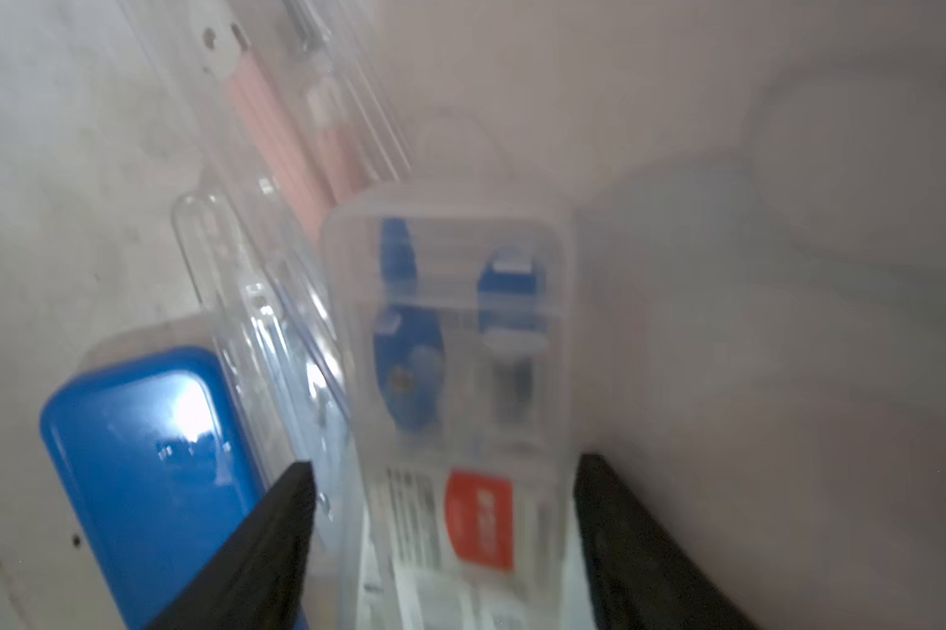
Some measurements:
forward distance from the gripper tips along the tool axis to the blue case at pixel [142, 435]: 0.017 metres
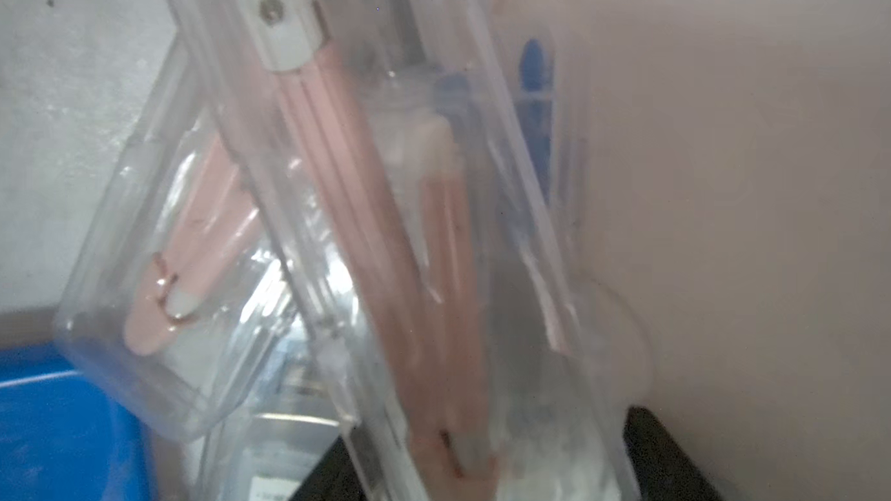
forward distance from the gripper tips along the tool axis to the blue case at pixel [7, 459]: 0.007 metres
